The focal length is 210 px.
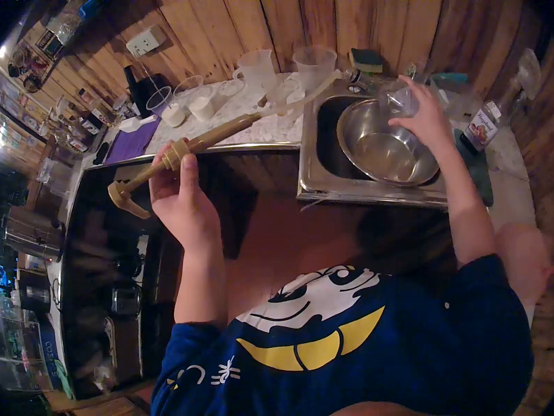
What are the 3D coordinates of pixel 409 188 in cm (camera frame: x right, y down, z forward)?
(29.2, -4.7, 40.6)

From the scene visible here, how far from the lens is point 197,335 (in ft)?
0.858

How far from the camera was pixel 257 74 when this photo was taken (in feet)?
1.858

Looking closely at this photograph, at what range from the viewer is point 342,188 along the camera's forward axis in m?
0.429

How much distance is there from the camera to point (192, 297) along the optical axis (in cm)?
27.9

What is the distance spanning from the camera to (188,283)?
0.270 meters

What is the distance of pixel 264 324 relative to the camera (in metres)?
0.239

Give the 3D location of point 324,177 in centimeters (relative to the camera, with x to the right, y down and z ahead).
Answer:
(10.0, -6.5, 44.3)

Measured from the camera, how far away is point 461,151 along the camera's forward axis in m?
0.385

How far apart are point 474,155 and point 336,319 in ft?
1.799

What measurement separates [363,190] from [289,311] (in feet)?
0.962

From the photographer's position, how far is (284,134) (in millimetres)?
514

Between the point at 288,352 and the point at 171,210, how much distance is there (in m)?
0.205

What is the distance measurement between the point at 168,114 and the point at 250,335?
65.3 cm

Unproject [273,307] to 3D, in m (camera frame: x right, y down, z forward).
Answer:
(-0.005, 0.134, 0.266)

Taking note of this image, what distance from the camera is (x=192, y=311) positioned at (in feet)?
0.948

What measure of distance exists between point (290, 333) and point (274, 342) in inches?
0.94

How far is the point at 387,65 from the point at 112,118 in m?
1.153
